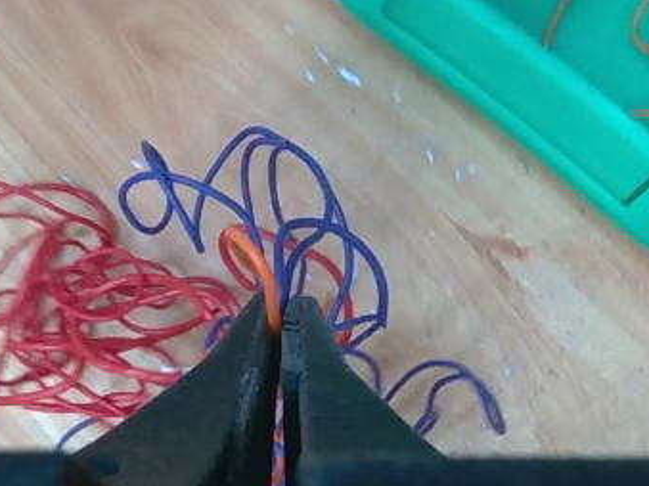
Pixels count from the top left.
In the real scene, pixel (52,238) and pixel (326,435) are separated by 22.1 centimetres, point to point.
Pixel (381,314) sits 26.8 centimetres from the camera.
Pixel (646,299) is at a depth of 25.9 centimetres.
The distance from the camera to pixel (121,213) is 28.2 centimetres.
Relative to the camera, pixel (73,194) sits at a depth of 28.3 centimetres.
